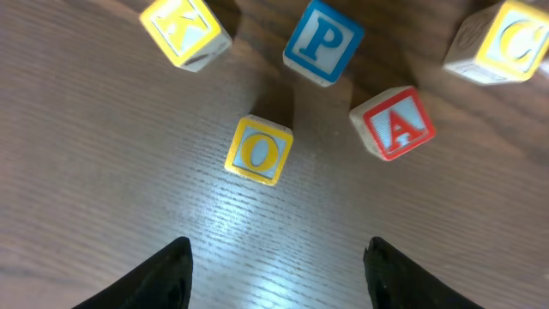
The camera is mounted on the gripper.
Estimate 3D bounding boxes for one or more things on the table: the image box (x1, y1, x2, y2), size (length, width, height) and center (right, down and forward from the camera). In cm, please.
red letter block: [350, 87, 435, 161], [3.2, 3.2, 3.1], [6.2, -1.8, 15.6] cm

